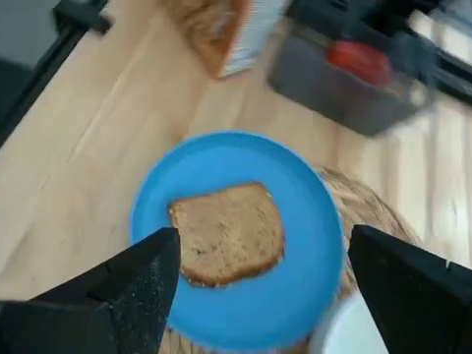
In camera coordinates, the toast slice near [225, 220] has a depth of 11.5 inches.
The sideways correction needed to align the end effector with the toast slice near [225, 220] is 0.9 inches to the left.
